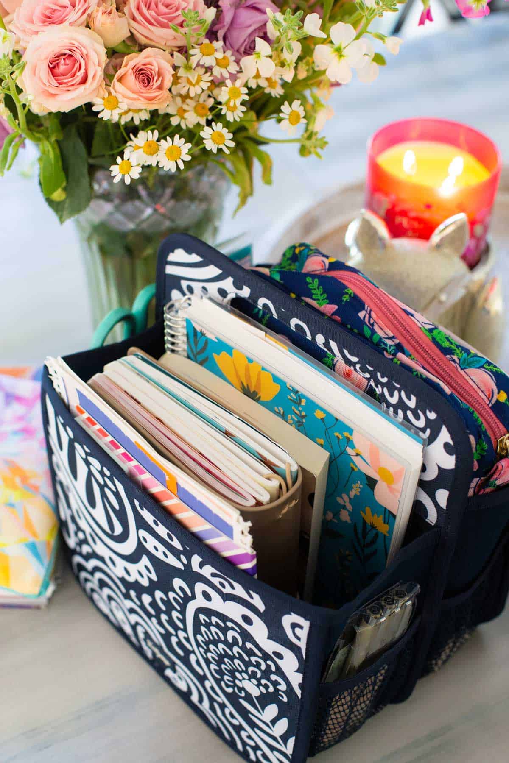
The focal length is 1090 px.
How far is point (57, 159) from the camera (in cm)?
79.6
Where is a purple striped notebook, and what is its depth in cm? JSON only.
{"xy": [171, 499], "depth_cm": 67.9}
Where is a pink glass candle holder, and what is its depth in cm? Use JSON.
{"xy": [429, 198], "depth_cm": 93.4}
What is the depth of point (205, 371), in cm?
77.2
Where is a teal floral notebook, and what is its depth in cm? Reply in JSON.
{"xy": [345, 445], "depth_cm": 70.9}
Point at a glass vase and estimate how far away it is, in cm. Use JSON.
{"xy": [142, 227], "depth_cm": 89.3}
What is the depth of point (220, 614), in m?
0.682
